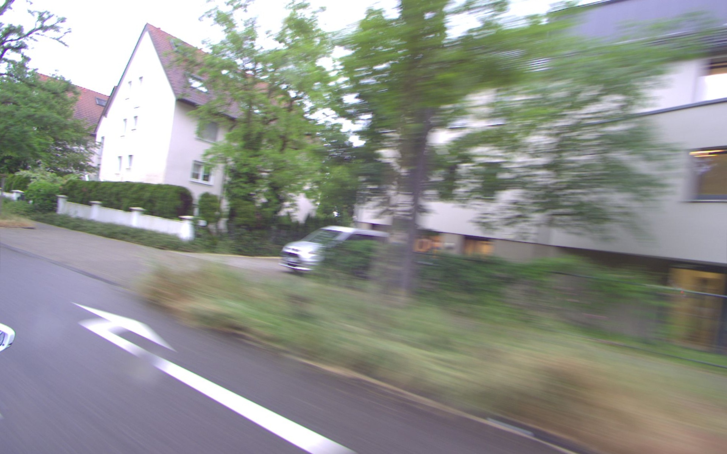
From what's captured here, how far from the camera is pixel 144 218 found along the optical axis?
16.7 m

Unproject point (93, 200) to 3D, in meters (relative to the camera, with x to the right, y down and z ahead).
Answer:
(-13.92, -1.79, 19.12)

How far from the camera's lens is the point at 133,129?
2638cm

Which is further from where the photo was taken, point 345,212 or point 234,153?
point 345,212

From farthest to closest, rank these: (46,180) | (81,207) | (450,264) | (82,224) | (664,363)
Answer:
(46,180)
(81,207)
(82,224)
(450,264)
(664,363)

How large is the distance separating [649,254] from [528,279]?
17.9 feet

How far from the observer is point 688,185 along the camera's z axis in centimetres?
994

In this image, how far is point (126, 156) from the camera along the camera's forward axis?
26.6 meters

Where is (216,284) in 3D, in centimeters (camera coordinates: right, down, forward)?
(-249, 76, 627)

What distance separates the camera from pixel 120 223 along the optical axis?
17.6 metres

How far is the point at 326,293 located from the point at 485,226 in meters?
6.78

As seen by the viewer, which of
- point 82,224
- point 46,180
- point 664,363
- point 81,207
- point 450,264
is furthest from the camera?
point 46,180

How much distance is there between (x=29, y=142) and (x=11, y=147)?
124 cm

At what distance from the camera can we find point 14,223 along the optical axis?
49.0ft

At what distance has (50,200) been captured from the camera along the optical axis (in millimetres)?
20312

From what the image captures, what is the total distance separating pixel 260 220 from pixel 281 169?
3.44m

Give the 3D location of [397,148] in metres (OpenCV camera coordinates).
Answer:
(0.50, -1.30, 5.73)

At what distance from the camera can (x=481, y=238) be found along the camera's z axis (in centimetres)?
1482

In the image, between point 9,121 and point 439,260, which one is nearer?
point 439,260

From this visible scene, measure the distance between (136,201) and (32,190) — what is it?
31.3ft

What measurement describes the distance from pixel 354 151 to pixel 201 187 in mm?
17499

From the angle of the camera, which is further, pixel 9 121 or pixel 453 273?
pixel 9 121

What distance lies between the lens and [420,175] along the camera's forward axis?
8339 mm
